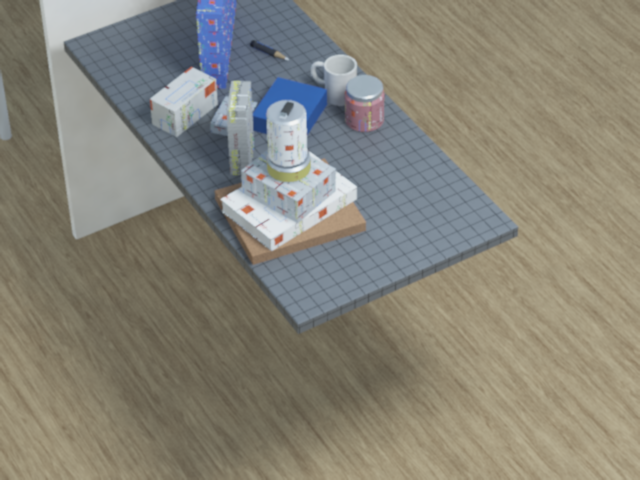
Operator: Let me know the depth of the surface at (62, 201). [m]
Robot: 4.84
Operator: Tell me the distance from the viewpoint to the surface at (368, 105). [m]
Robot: 3.96
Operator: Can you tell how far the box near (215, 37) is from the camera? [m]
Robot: 4.03
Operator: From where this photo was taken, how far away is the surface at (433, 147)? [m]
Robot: 3.98
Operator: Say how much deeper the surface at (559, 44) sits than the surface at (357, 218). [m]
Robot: 1.47
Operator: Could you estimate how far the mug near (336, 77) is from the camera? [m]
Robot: 4.03
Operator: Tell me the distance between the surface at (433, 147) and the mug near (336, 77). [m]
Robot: 0.25
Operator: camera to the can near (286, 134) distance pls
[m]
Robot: 3.65
